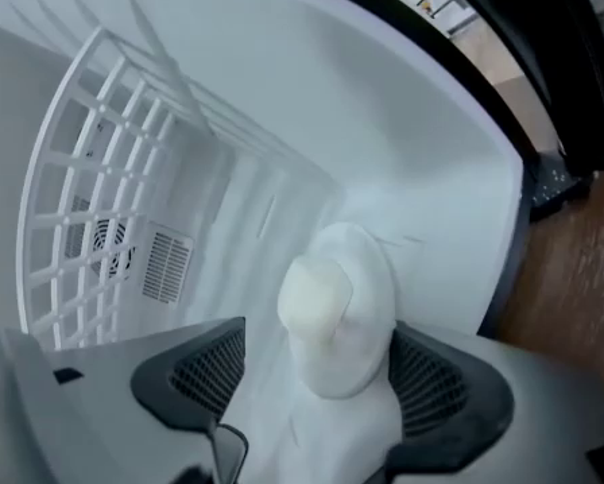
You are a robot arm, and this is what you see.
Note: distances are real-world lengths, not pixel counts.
Straight-line distance, the spot at [405, 122] to the spot at [336, 352]: 0.15 m.
Checking the spot at [438, 316] against the spot at [264, 399], the farther from the camera turns out to be the spot at [264, 399].
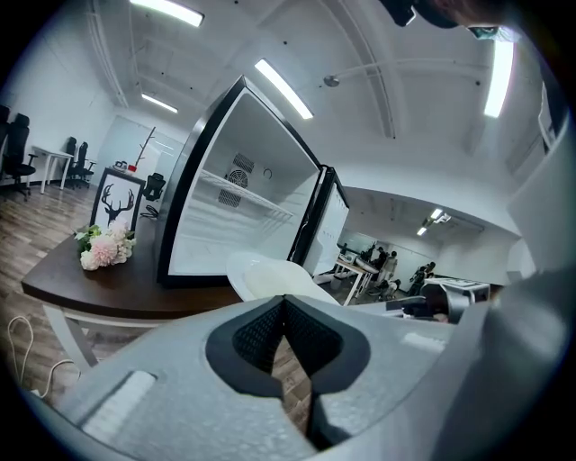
Straight-line distance, the spot at [310, 230] to the spot at [180, 193]: 0.41 m.
Checking the spot at [180, 193] against the spot at [402, 253], the farther from the camera turns out to be the spot at [402, 253].
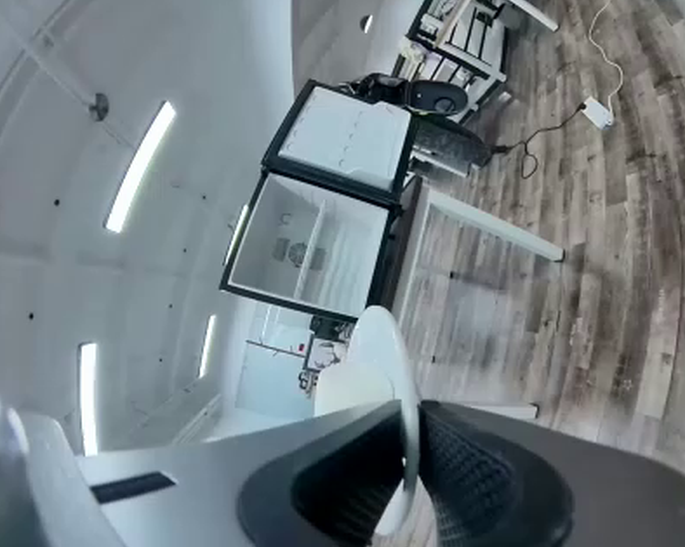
Straight-line distance, the spot at [631, 440] to the spot at [214, 388]: 5.70 m.
Checking the spot at [558, 165] against the spot at [214, 388], the farther from the camera turns out to be the spot at [214, 388].
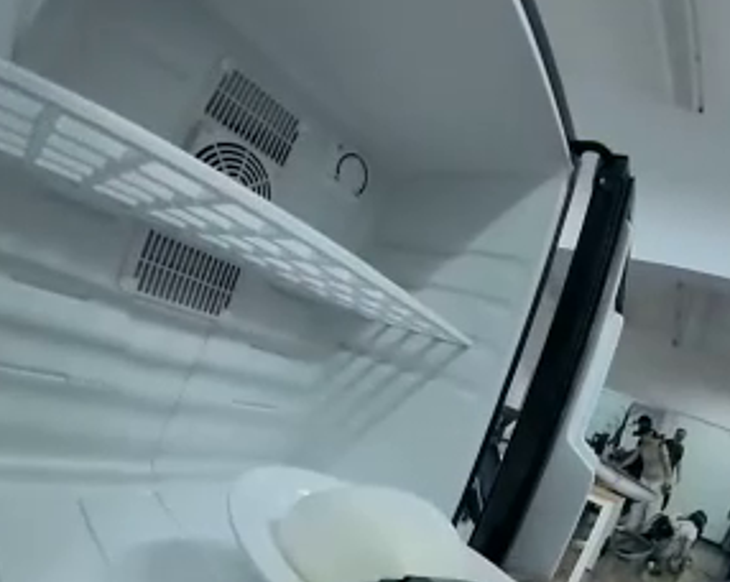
Straight-line distance, the spot at [146, 560] to the spot at [427, 404]: 0.26 m.
Checking the spot at [146, 560] against the spot at [330, 404], the farther from the camera turns out to be the spot at [330, 404].
